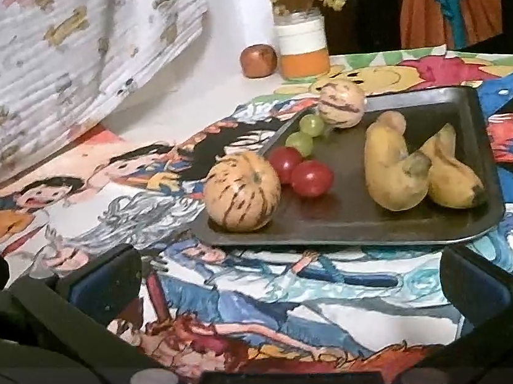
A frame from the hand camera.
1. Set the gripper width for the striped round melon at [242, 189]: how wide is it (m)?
0.049 m
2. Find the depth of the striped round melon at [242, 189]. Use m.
0.291 m
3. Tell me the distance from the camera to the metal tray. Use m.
0.312 m
